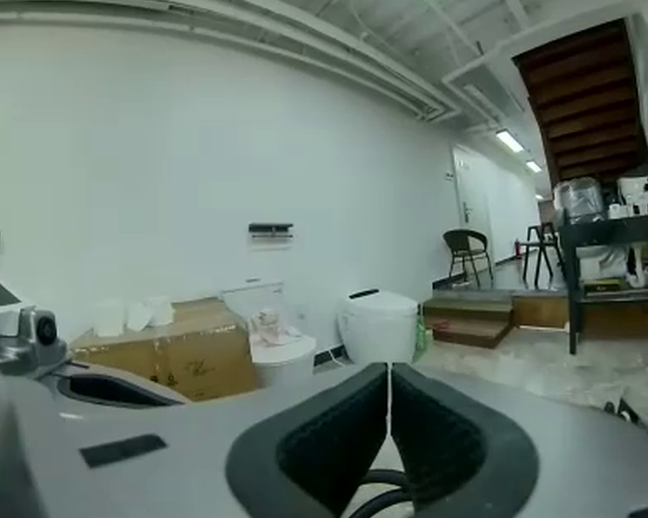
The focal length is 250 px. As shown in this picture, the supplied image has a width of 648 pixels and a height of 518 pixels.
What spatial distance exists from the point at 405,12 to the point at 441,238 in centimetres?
249.6

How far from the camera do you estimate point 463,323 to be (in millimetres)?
1923

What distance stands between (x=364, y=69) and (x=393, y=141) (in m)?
0.84

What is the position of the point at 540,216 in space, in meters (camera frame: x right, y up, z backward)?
(5.574, 1.065, -4.968)

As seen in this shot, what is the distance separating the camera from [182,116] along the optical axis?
1.50 metres

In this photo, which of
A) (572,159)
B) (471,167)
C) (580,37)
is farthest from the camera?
(471,167)

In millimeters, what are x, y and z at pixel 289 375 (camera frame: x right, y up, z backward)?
(-166, -514, -1110)

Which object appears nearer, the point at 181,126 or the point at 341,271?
the point at 181,126

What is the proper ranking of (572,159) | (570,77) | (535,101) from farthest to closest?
1. (572,159)
2. (535,101)
3. (570,77)

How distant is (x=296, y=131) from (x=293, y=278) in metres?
1.16

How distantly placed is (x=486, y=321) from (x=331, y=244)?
1.48m

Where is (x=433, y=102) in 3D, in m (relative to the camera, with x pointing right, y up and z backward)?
(1.202, 1.844, -2.434)

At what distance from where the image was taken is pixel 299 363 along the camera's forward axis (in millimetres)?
1126

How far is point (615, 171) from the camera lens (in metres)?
1.77

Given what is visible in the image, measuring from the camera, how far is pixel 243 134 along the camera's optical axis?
171.1 cm

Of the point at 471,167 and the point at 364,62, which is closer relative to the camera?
the point at 364,62

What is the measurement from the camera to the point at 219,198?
1.64m

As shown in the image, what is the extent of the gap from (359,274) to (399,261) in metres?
0.55

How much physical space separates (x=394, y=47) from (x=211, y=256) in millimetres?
2531

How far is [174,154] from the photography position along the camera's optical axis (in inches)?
58.54

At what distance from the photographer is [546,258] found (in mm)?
2088

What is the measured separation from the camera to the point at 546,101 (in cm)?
180.3

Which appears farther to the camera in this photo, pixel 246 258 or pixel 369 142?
pixel 369 142
